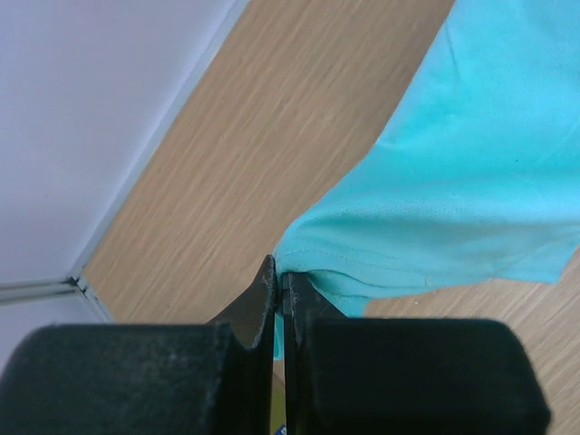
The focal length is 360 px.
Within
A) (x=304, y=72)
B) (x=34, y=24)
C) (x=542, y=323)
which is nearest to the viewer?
(x=542, y=323)

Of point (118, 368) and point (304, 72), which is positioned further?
point (304, 72)

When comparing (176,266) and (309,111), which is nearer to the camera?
(309,111)

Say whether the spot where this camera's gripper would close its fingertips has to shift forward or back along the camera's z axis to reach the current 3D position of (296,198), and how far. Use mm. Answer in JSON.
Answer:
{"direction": "forward", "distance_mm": 369}

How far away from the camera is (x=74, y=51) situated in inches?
18.32

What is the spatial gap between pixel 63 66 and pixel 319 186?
0.38 metres

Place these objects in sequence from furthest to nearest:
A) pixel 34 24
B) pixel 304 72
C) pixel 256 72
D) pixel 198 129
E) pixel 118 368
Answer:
pixel 198 129 > pixel 256 72 > pixel 304 72 > pixel 34 24 > pixel 118 368

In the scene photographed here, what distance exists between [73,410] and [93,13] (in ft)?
1.84

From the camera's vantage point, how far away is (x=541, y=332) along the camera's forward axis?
15.35 inches

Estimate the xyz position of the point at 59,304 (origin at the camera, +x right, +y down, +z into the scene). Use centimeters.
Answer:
(-45.8, 16.7, 69.7)

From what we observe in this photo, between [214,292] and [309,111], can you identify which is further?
[214,292]

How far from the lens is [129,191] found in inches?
25.89

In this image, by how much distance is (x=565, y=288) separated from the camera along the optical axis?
0.38 metres

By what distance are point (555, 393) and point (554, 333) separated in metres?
0.06

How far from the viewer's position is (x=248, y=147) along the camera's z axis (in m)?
0.56

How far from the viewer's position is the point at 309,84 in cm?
52.2

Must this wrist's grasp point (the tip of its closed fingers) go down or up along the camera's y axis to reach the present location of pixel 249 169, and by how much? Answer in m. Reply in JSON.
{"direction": "up", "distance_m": 0.097}

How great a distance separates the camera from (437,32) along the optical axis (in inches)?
17.84

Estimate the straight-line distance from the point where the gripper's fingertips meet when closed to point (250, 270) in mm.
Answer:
402

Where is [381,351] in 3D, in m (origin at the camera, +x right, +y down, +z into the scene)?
(0.008, 0.012, 0.033)

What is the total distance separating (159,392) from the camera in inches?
1.19

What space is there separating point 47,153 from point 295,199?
37.8cm

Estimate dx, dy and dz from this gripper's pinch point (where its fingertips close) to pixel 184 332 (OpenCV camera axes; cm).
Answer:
(-0.7, -0.7, -11.5)

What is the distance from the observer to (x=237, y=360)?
0.141ft

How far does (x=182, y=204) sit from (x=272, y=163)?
0.587 feet

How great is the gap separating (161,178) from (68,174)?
14.5cm

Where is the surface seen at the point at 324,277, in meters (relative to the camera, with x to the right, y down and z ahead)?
(0.013, 0.023, 0.140)
